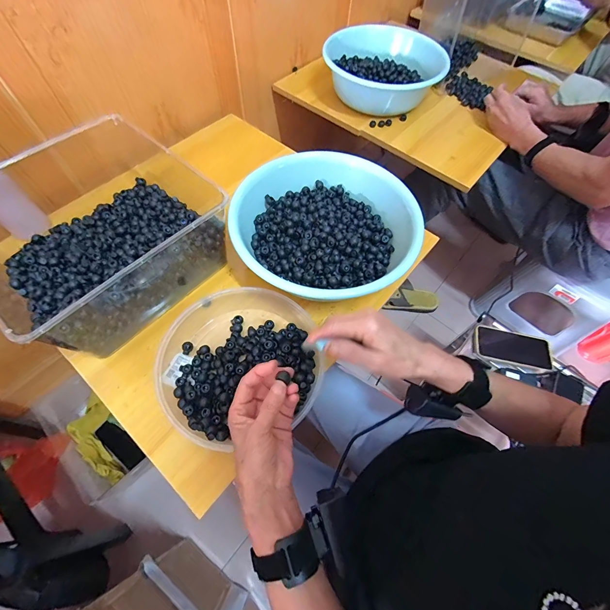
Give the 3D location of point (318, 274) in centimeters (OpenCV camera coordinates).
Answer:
(2.2, -4.7, 47.6)

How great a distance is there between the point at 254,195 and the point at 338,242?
6.67 inches

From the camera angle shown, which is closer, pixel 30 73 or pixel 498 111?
pixel 30 73

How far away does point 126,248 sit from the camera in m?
0.480

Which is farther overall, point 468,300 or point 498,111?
point 468,300

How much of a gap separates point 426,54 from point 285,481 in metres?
0.981

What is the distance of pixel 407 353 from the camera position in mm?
311

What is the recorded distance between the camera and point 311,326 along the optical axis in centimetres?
45.4

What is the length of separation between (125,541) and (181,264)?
0.722m

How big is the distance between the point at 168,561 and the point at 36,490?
1.254ft

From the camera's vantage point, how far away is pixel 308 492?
1.516 ft

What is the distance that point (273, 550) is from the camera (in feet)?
0.891

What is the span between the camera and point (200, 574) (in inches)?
27.54

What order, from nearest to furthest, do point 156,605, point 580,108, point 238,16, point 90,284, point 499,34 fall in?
point 90,284
point 156,605
point 238,16
point 580,108
point 499,34

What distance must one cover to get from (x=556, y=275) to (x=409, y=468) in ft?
2.423

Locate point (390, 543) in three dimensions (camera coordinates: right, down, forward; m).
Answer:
(0.088, 0.246, 0.314)

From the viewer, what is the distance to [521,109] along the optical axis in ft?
2.327

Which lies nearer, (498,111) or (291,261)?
(291,261)

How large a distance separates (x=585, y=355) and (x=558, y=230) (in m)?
0.583

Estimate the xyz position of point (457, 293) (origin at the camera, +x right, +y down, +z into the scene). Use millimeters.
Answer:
(558, -42, 1108)

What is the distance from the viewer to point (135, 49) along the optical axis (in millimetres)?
551

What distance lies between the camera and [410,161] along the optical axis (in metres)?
0.716

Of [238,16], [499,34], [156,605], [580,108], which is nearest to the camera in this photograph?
[156,605]
